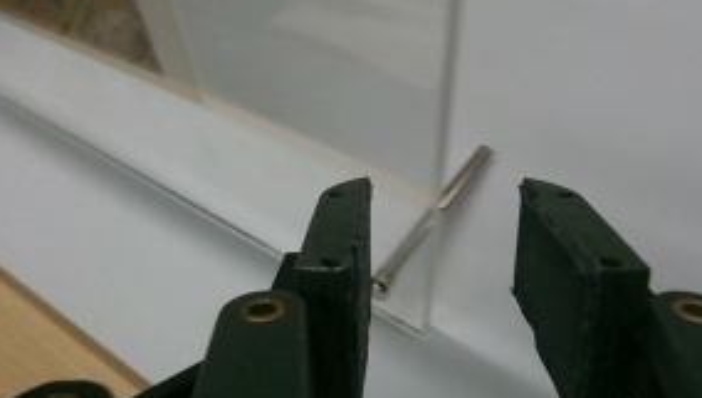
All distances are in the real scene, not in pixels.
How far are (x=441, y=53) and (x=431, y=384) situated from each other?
0.134 metres

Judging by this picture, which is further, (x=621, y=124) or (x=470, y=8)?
(x=470, y=8)

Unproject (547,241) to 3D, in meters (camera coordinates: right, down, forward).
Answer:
(0.031, 0.007, 0.082)

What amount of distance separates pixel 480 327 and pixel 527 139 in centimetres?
7.2

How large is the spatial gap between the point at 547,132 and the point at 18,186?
7.96 inches

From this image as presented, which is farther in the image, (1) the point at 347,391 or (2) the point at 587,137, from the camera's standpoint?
(2) the point at 587,137

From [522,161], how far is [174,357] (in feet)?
0.422

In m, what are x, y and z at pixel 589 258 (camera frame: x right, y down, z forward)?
(0.033, 0.008, 0.071)

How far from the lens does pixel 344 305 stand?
0.075 meters

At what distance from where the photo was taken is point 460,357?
0.502 ft

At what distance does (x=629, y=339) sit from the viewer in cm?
7.0

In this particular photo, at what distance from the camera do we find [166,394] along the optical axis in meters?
0.067

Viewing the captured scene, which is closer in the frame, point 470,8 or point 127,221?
point 127,221

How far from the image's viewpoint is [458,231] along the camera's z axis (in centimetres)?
17.3

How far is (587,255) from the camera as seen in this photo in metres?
0.072

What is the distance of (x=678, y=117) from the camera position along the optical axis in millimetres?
182

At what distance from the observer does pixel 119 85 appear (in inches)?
9.58

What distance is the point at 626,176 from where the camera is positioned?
0.565 feet

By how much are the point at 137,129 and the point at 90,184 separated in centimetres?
2.8

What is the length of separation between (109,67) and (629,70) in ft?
0.730

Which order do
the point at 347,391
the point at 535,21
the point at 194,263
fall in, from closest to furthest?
1. the point at 347,391
2. the point at 194,263
3. the point at 535,21

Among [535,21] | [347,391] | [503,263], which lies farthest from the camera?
[535,21]

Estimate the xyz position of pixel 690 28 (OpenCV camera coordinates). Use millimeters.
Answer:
(140, -70, 207)
